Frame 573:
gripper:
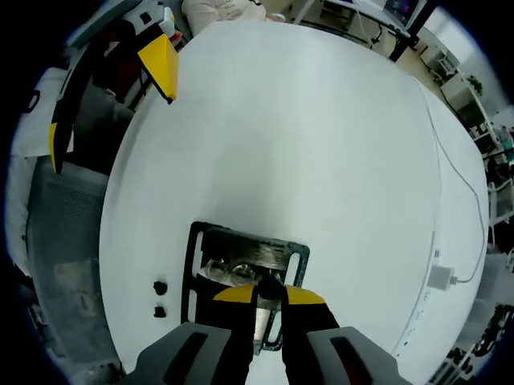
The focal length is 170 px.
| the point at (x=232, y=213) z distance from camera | 0.187 m |
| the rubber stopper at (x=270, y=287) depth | 0.116 m |
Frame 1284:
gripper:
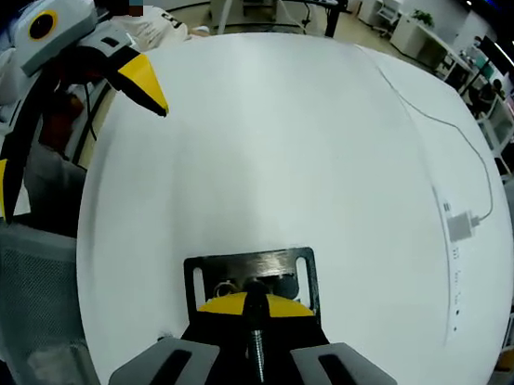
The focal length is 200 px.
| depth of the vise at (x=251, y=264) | 0.152 m |
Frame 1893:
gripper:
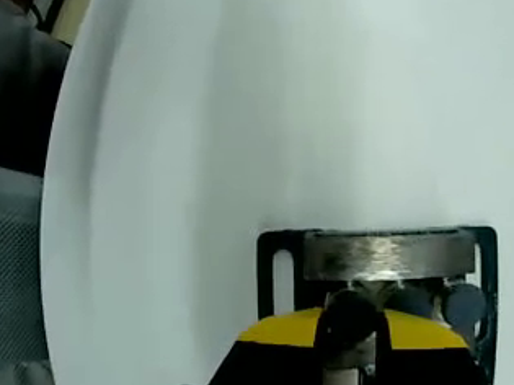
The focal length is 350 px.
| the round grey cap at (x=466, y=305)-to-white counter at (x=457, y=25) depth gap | 0.074 m |
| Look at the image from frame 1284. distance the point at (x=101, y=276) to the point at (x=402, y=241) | 0.392 m |
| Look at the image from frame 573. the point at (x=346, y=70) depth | 0.217 m |
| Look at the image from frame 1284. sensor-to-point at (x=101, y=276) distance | 0.174 m |
